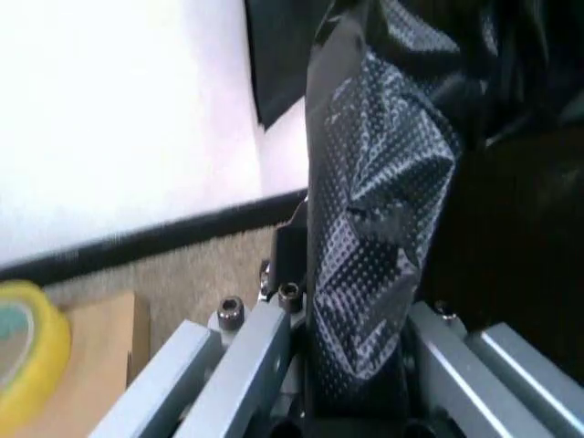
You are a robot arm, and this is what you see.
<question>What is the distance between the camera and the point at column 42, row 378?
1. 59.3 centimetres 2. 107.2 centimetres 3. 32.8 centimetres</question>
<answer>3.</answer>
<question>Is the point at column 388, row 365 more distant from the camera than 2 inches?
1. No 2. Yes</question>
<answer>2.</answer>
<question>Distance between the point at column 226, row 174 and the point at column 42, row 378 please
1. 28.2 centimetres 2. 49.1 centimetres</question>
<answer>1.</answer>
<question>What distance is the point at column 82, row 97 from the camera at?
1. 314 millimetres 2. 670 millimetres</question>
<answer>1.</answer>
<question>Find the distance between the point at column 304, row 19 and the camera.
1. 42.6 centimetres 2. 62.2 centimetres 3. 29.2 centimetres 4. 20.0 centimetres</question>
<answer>3.</answer>
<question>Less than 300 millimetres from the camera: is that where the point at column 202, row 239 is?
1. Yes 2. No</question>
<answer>2.</answer>
